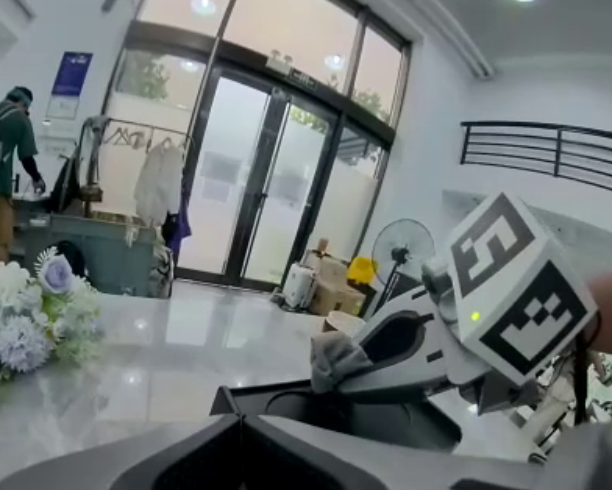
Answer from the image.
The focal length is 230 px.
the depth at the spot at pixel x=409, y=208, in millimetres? 3546 millimetres
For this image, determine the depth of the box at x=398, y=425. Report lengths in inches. 8 inches
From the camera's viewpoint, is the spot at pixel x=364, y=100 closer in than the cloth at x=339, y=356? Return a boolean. false
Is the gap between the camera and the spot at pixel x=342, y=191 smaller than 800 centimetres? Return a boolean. true
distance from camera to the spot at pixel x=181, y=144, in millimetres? 2123 millimetres
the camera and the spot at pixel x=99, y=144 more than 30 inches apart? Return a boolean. true
